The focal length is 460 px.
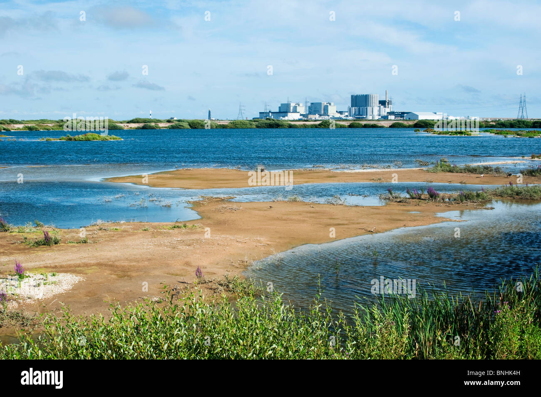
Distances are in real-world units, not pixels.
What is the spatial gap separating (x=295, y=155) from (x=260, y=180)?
28825mm

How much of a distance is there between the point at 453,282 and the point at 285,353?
7994 mm

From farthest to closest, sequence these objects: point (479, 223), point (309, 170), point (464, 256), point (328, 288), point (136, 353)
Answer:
point (309, 170) → point (479, 223) → point (464, 256) → point (328, 288) → point (136, 353)

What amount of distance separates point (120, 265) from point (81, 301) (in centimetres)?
287

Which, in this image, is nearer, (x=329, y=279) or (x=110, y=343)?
(x=110, y=343)

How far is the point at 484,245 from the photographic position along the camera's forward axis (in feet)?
54.7

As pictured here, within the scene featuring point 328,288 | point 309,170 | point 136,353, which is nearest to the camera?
point 136,353

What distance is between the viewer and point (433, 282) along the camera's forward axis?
12.7 meters

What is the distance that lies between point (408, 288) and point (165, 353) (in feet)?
24.9

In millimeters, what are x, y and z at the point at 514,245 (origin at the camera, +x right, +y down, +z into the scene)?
(8778, 1688, 16641)

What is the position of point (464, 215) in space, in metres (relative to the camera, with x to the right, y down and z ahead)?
(9.36, 0.80, 22.41)

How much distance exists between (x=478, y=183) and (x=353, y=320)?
2793 cm

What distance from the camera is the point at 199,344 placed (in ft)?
21.1

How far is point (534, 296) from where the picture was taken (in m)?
9.04

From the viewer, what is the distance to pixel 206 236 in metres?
18.0

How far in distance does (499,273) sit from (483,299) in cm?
263

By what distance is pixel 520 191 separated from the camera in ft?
90.3

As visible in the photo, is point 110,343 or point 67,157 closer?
point 110,343

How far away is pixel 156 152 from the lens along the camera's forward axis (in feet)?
244

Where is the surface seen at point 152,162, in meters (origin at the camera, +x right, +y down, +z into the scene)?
(-14.54, -4.40, 56.94)

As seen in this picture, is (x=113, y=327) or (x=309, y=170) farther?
(x=309, y=170)

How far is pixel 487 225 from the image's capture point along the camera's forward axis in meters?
19.9

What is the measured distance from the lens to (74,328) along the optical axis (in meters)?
6.55
